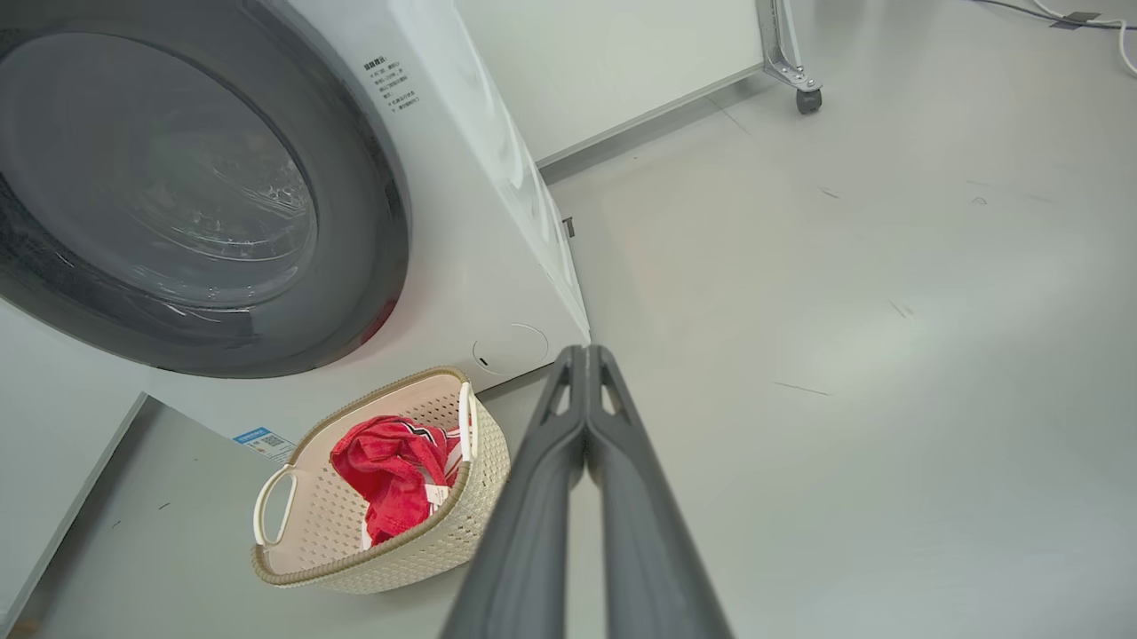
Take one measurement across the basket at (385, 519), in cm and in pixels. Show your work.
True span ~ 25.2 cm
Edges: (339, 411), (412, 582)
Span in pixels = sqrt((412 - 339)**2 + (582 - 411)**2) = 186 px
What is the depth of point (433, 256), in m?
0.512
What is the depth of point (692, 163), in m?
0.948
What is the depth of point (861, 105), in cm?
84.6
